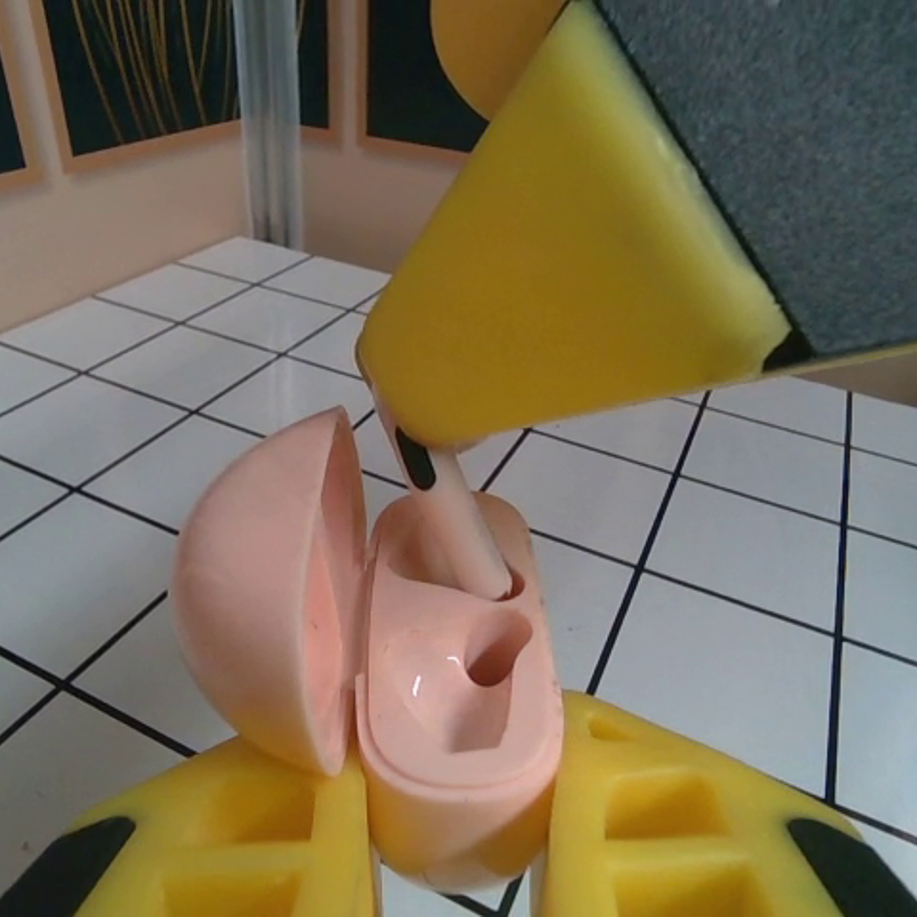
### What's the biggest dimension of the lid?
0.032m.

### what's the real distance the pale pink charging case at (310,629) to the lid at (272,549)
0.008m.

